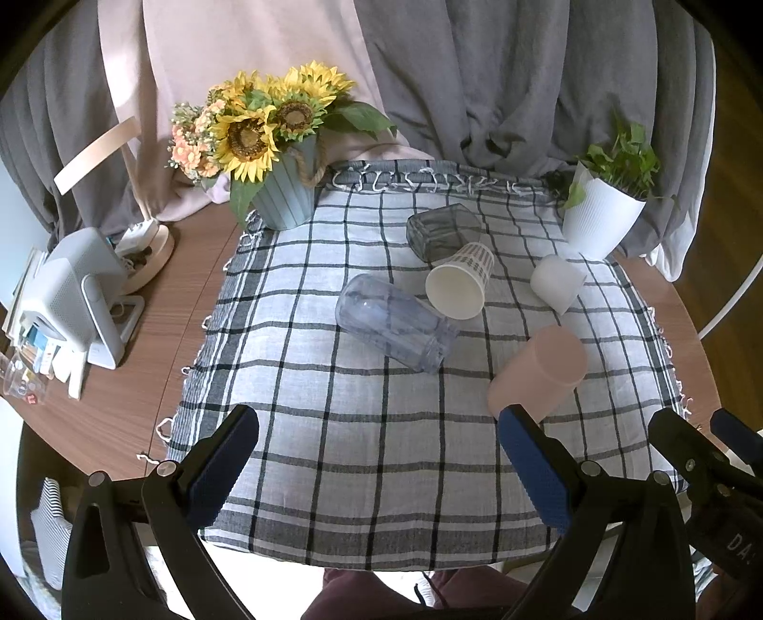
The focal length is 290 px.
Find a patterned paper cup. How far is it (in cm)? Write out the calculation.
Location: (457, 285)
Opposite edges: (430, 271), (486, 285)
Span in pixels = sqrt((486 - 430)**2 + (285 - 271)**2) = 58 px
True span ~ 6.6 cm
Distance from the camera = focal length * true span / span in pixels = 290 * 6.6 / 58 = 33.0 cm
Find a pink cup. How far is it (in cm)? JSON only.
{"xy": [549, 366], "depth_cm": 20.3}
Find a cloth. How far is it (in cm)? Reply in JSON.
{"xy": [380, 466], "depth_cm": 26.2}
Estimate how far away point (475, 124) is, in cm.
42.7
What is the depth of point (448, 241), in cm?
39.5
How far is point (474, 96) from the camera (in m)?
0.376
